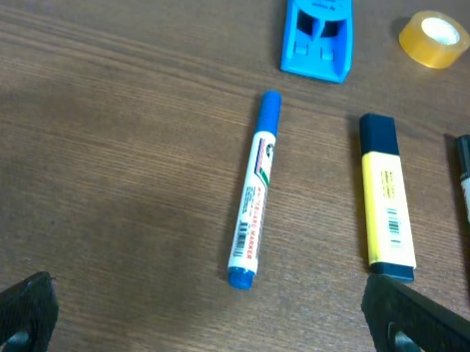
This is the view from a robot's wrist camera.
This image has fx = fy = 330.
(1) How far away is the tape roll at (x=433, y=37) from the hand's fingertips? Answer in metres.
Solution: 0.315 metres.
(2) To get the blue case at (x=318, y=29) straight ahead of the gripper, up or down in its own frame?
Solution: Up.
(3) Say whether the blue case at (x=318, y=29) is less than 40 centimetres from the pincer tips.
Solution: Yep.
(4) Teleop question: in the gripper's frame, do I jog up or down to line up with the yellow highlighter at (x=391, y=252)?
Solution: Down.
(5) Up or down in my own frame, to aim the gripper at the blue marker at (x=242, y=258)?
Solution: Down.
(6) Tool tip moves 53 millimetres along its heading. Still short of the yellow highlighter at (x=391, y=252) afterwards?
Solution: Yep.
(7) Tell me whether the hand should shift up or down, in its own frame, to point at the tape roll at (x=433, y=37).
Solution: Up.
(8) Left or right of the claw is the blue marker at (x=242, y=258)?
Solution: Right.
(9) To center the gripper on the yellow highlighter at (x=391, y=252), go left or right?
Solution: Right.
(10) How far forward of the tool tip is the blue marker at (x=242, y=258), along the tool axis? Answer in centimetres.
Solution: 6.7 centimetres.
